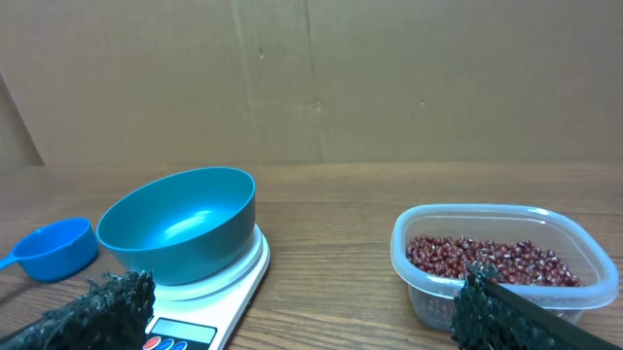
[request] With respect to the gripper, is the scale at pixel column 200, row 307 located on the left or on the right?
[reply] Confirmed: left.
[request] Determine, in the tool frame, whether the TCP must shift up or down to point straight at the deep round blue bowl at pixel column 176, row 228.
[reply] You'd move down.
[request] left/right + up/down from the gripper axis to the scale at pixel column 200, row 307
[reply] The gripper should go 10.8 centimetres left and 17.7 centimetres down.
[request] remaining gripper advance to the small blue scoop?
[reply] Around 23.8 centimetres forward.
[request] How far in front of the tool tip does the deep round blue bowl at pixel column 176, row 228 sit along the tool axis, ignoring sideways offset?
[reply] Approximately 26.5 centimetres.
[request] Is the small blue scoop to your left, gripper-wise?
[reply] Yes
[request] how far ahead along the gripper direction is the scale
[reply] Close to 15.3 centimetres.
